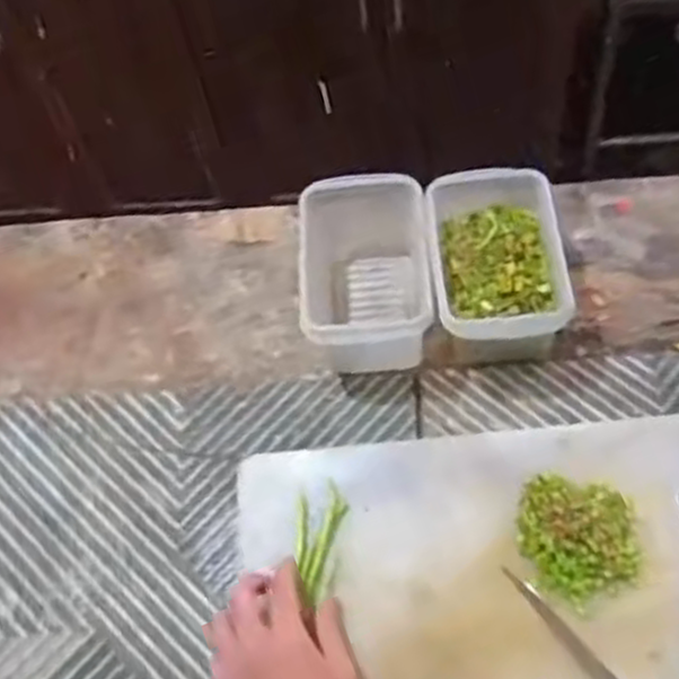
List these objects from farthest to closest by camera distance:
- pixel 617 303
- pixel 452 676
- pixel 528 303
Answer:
pixel 617 303, pixel 528 303, pixel 452 676

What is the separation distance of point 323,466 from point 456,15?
915 mm

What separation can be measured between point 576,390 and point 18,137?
4.409ft

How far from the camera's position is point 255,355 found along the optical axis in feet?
2.566

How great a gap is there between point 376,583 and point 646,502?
8.56 inches

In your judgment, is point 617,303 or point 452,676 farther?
point 617,303

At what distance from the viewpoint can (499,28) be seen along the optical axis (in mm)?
1343

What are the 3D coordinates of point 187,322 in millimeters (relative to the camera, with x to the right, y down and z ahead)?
(-137, -16, 801)

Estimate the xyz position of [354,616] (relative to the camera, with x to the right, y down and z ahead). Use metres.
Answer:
(0.013, 0.205, 0.643)

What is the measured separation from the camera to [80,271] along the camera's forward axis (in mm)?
852

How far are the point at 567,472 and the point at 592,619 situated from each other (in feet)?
0.382

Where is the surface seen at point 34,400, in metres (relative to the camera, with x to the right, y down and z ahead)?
(-0.266, 0.054, 0.780)

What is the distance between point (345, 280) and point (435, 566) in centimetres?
28.1

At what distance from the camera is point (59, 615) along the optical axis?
67.8 cm

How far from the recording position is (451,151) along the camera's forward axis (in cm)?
148.0

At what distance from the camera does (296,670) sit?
577mm

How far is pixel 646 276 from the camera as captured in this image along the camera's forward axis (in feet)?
2.526

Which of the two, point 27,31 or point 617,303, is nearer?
point 617,303

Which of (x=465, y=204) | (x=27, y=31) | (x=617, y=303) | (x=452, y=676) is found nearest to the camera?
(x=452, y=676)

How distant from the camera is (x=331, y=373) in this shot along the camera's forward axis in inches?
29.98

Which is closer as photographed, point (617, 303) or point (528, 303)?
point (528, 303)

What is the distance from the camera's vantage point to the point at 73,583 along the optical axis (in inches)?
27.14

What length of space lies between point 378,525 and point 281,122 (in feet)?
3.434
